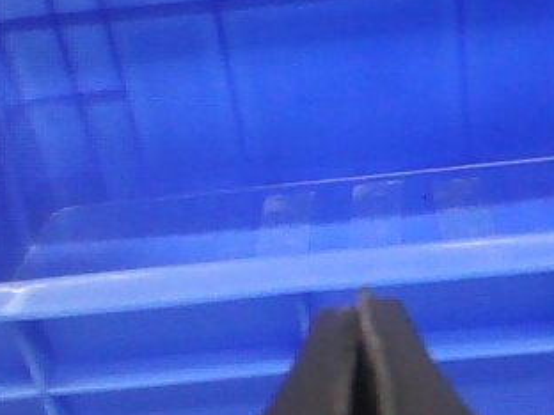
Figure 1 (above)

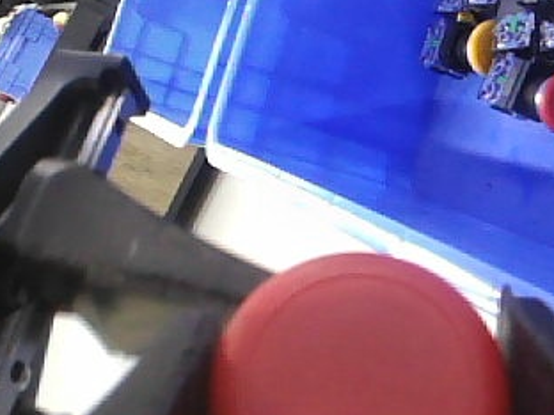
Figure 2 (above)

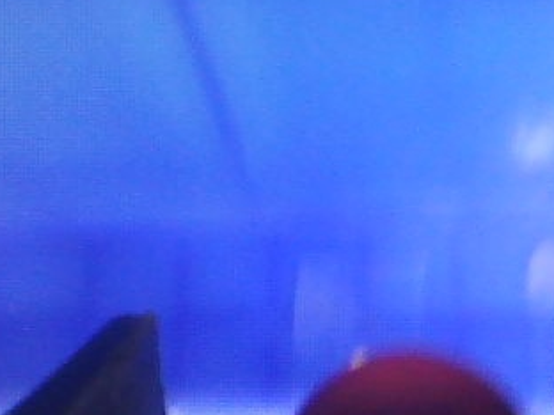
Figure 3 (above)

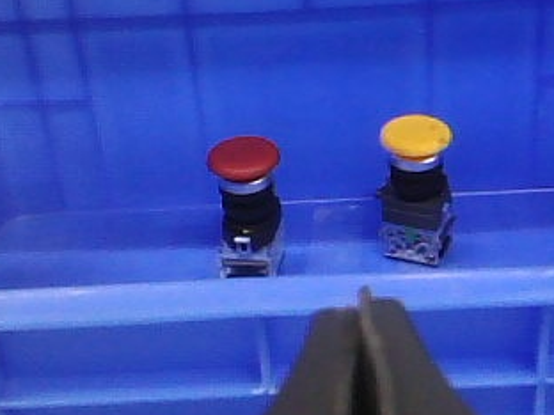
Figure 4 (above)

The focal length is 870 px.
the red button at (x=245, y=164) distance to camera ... 46.0 cm
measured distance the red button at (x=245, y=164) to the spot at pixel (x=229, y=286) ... 24.3 cm
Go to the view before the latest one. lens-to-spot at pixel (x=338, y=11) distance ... 13.9 cm
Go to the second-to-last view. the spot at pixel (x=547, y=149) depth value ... 18.0 cm
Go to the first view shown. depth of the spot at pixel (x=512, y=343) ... 21.8 cm
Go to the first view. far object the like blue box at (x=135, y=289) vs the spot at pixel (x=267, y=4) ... the spot at pixel (x=267, y=4)
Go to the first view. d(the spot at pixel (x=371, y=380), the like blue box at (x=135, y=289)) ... 13.5 cm
